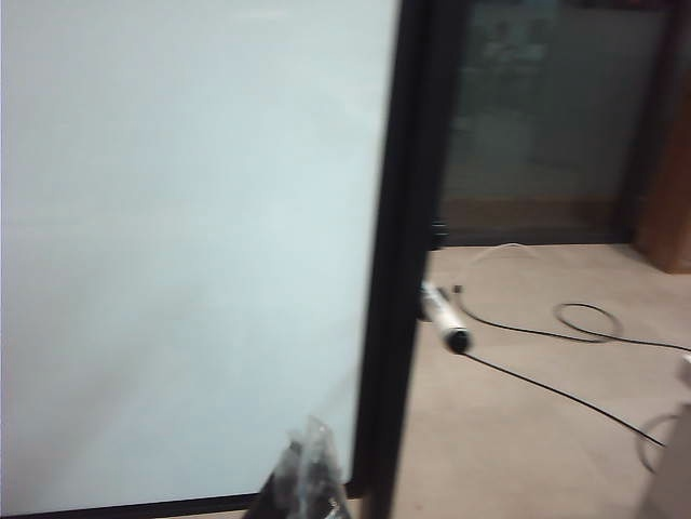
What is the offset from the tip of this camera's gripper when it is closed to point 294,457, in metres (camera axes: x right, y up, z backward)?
(-0.001, 0.001, 0.007)

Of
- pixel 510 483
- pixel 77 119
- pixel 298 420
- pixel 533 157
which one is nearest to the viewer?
pixel 77 119

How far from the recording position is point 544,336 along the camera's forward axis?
73.87 inches

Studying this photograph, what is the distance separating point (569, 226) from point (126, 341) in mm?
2733

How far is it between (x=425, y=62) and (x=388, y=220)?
0.092 m

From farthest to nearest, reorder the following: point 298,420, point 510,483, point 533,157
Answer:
point 533,157, point 510,483, point 298,420

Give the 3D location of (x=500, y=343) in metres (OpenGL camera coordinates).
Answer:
(0.548, -0.314, -1.811)

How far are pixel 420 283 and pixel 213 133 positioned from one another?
0.155 meters

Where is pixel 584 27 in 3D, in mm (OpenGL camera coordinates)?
(1058, 1045, -2238)

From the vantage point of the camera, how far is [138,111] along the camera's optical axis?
26.0cm

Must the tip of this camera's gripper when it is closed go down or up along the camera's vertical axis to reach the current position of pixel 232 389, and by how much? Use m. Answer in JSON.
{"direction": "down", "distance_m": 0.055}

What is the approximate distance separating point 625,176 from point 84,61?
2849 millimetres

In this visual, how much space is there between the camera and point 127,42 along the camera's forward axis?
0.808 ft

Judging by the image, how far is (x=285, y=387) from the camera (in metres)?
0.350

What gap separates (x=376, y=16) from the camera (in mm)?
259

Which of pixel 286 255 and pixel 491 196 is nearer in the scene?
pixel 286 255

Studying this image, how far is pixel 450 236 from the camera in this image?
2.599m

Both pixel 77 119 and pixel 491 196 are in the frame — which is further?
pixel 491 196

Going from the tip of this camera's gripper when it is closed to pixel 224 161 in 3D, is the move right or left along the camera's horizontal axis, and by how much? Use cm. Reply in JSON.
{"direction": "left", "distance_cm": 6.3}

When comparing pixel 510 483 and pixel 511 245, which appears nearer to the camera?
pixel 510 483

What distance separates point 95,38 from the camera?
244 millimetres

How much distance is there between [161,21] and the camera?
244 mm

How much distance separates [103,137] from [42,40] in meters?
0.052

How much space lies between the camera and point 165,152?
271mm

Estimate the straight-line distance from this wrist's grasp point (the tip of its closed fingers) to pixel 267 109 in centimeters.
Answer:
21.4

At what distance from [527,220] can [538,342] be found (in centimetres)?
98.8

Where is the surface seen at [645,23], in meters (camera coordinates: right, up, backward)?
(1.353, 1.081, -2.264)
